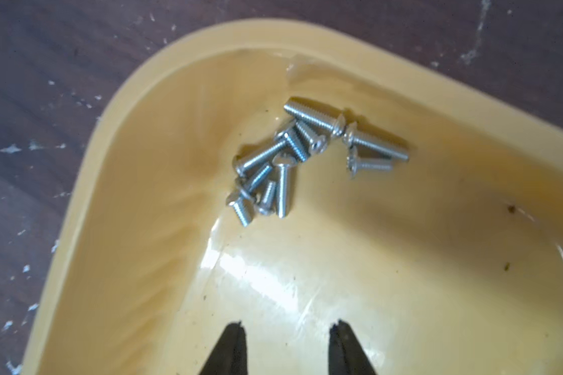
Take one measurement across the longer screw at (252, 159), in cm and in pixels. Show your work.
True size ≈ 2.1 cm
Edges: (235, 171), (279, 141)
Size in pixels = √((279 - 235)² + (171 - 141)²) = 53 px
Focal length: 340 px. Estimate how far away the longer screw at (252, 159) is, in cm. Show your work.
Depth = focal length · true size / size in pixels = 340 · 2.1 / 53 = 13.5 cm
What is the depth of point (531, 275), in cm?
11.8
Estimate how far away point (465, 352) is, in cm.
12.7
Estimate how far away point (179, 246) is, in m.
0.146
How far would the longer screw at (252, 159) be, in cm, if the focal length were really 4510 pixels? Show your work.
Depth = focal length · true size / size in pixels = 4510 · 2.1 / 53 = 178.7 cm
